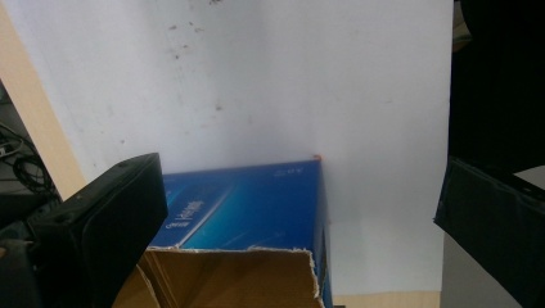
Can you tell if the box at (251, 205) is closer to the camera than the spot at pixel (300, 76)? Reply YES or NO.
YES

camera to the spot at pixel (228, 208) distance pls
27.0 centimetres, roughly.

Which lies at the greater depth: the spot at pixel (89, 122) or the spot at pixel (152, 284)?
That's the spot at pixel (89, 122).

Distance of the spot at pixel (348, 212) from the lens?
Estimated at 36.8 centimetres.

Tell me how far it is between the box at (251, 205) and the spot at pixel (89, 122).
28.1 centimetres

